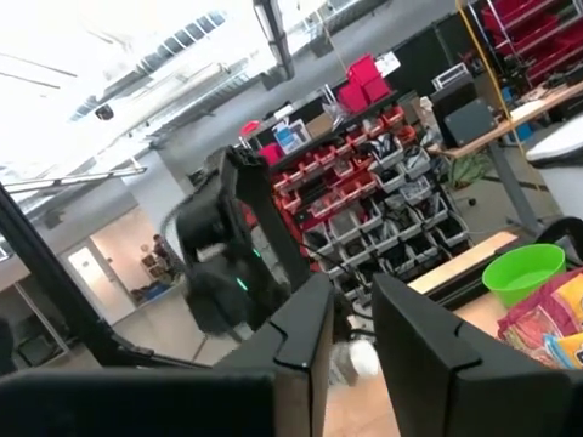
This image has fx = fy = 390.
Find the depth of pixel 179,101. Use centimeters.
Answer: Around 434.8cm
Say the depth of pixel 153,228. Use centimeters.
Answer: Around 498.7cm
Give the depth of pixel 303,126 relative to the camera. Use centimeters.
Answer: Around 227.1cm
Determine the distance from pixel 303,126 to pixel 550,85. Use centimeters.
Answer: Around 144.7cm
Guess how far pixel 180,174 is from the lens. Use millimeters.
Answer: Around 4870mm
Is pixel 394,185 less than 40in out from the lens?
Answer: No
